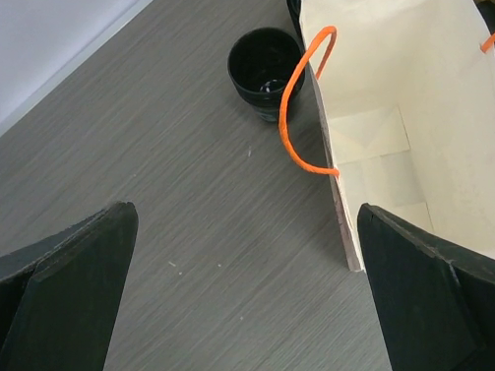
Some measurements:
- Compute the lateral displacement of the bag at (418, 130) from the center of the fingertips. Measure in mm.
- Right 199 millimetres.
- Compute the lateral displacement of the black cup at (264, 59) from the center of the fingertips. Measure in mm.
- Right 18 millimetres.
- Report the distance the bag at (418, 130) lies ahead of the fingertips along the gripper's heading. Measure in mm.
- 237 millimetres.
- How much more must the gripper move forward for its fingers to be level with the black cup at (264, 59)? Measure in mm.
- 338 millimetres.
